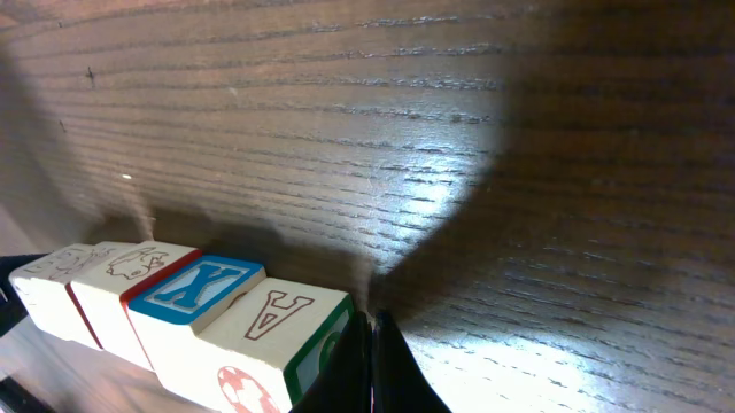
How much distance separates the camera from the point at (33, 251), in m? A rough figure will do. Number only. 0.22
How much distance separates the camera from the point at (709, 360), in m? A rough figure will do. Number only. 0.06
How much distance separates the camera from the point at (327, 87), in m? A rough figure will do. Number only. 0.08
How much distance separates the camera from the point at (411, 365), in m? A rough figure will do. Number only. 0.07
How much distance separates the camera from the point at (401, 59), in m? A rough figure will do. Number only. 0.07
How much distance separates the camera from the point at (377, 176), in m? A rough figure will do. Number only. 0.08
